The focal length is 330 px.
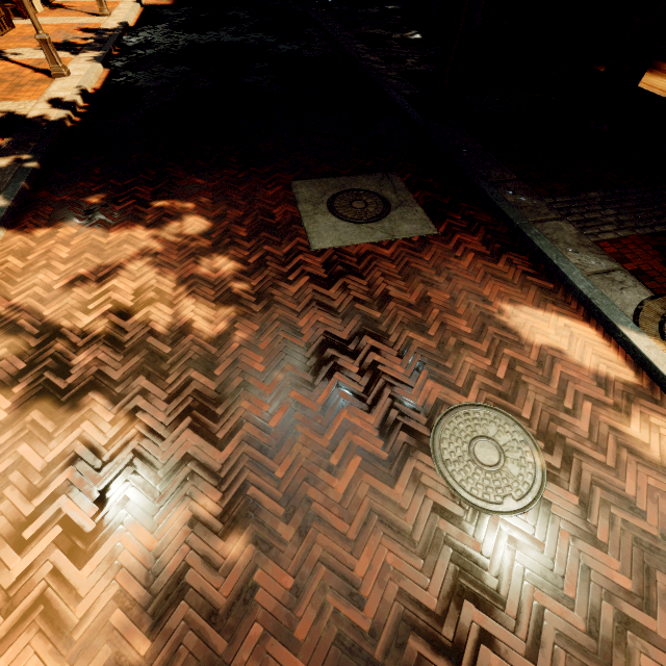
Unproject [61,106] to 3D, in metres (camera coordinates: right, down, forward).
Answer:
(-6.28, -5.25, 7.72)

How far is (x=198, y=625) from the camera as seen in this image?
234 cm

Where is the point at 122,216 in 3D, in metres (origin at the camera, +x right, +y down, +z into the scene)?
(-3.38, -1.86, 5.34)

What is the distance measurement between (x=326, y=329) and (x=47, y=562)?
312 centimetres

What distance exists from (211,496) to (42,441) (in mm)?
1739

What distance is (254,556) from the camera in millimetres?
2594

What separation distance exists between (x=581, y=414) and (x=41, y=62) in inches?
618

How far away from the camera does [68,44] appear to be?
1122cm

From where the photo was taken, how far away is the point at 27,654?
223cm

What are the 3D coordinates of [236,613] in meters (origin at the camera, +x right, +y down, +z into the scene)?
(-0.69, 2.01, 2.38)

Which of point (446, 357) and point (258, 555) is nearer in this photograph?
point (258, 555)

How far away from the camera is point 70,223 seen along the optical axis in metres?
5.21

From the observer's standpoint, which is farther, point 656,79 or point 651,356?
point 656,79

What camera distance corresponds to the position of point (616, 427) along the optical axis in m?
3.33

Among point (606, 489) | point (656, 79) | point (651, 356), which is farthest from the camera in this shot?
point (656, 79)

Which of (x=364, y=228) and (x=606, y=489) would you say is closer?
(x=606, y=489)

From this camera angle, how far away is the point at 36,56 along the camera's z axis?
33.3ft

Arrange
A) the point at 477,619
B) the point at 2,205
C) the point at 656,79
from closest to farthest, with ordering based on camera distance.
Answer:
1. the point at 477,619
2. the point at 2,205
3. the point at 656,79

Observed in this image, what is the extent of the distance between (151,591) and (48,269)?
4.32 meters

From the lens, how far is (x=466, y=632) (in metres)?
2.35

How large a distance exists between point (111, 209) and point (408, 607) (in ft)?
21.5

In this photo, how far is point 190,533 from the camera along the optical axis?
2678 millimetres

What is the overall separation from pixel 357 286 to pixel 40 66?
41.0ft
